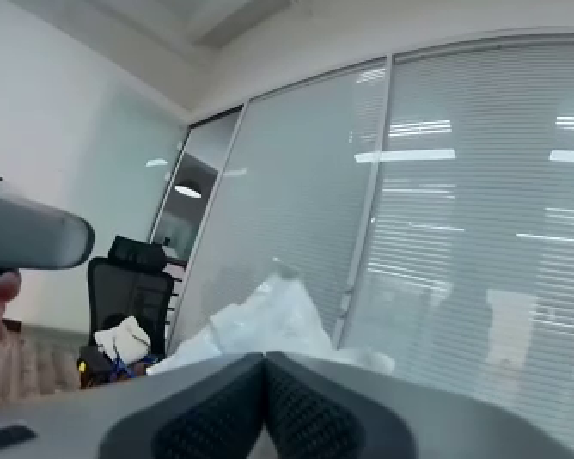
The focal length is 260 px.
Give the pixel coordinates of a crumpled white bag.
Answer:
(265,312)

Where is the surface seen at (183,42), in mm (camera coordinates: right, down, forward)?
(-1097, -2057, 2300)

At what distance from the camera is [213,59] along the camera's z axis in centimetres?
258.8

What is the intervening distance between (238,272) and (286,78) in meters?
1.34

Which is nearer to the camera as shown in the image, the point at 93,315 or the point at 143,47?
the point at 93,315

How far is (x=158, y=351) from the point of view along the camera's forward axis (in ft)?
4.27

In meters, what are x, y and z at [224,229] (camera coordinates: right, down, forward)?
(-0.385, 0.001, 1.557)

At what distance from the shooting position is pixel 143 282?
1.36m

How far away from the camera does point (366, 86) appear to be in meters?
1.22

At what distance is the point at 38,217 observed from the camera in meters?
0.08

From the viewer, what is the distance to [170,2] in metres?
2.02

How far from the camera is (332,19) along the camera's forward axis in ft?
5.08

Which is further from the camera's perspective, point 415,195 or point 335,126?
point 335,126

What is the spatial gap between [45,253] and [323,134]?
1.35 metres

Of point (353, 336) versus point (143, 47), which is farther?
point (143, 47)

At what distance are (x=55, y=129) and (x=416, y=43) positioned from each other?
2615 millimetres

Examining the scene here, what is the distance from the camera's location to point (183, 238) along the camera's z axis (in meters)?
2.23

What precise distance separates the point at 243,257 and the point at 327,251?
505mm
